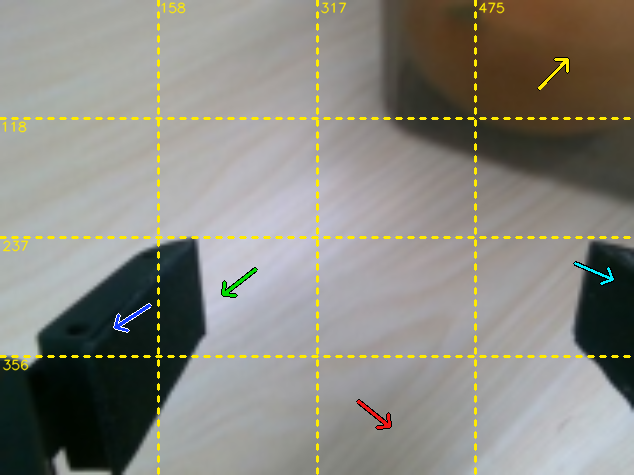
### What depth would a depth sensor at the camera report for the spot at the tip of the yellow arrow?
6.6 inches

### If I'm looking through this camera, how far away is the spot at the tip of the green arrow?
7.9 inches

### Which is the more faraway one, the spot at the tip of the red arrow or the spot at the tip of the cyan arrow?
The spot at the tip of the red arrow

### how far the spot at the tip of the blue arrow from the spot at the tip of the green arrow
5.4 inches

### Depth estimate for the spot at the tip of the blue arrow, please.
2.6 inches

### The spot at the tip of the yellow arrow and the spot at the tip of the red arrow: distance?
6.5 inches

